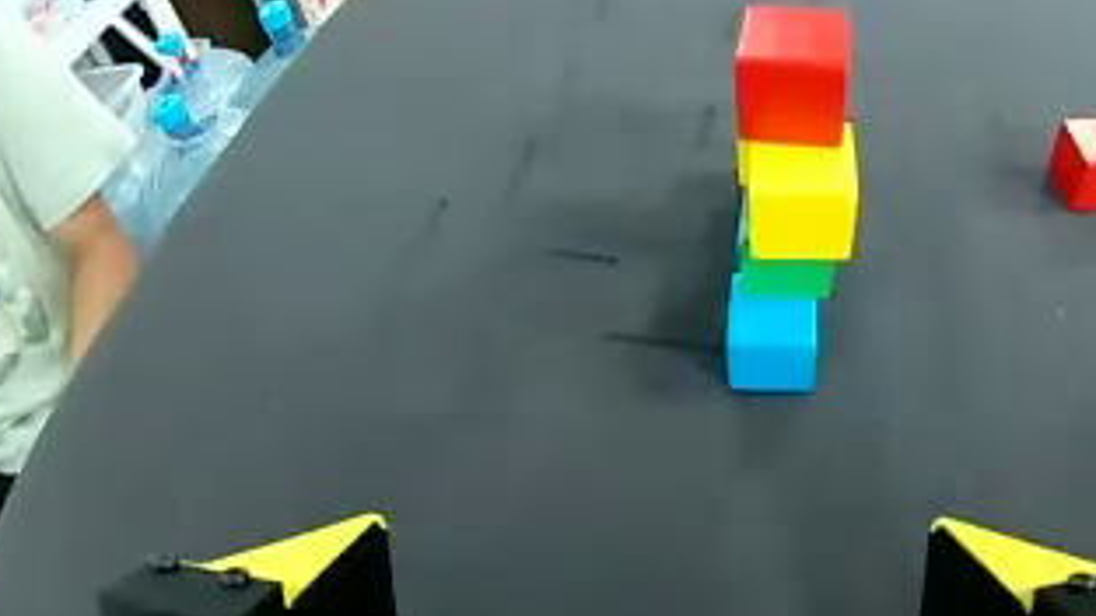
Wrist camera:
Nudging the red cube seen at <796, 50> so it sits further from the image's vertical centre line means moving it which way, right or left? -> Right.
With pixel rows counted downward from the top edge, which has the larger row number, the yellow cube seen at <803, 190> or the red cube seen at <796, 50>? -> The yellow cube.
